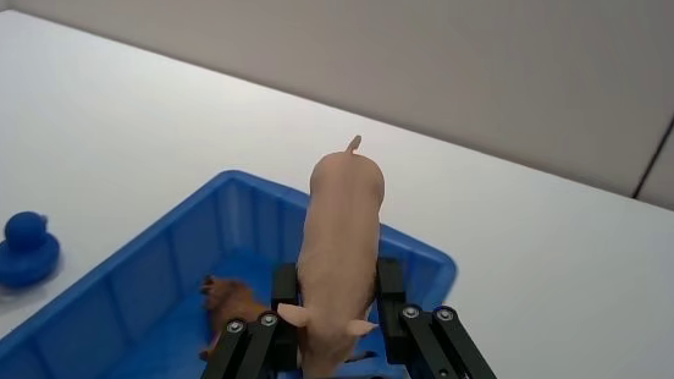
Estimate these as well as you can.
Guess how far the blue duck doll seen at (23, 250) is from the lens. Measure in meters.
0.342 meters.
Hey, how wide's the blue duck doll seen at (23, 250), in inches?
1.7 inches.
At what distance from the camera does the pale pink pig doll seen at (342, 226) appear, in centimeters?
16.8 centimeters.
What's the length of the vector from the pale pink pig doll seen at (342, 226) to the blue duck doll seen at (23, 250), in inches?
11.2 inches.
